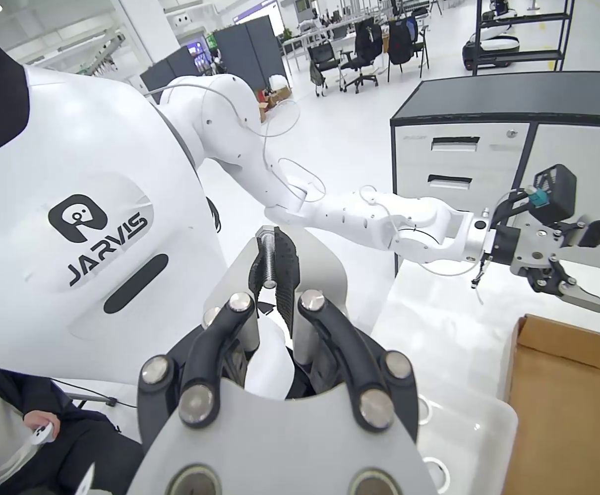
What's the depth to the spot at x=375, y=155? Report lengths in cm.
The spot at x=375, y=155 sits about 211.2cm away.
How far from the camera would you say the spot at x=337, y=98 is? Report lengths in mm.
3225mm from the camera.
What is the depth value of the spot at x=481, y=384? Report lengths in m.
Its depth is about 0.412m.
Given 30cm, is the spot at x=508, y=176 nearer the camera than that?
no
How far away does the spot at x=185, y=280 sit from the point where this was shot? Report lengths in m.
0.263m.
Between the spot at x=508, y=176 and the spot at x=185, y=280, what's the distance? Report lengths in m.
Roughly 0.840m in a straight line.
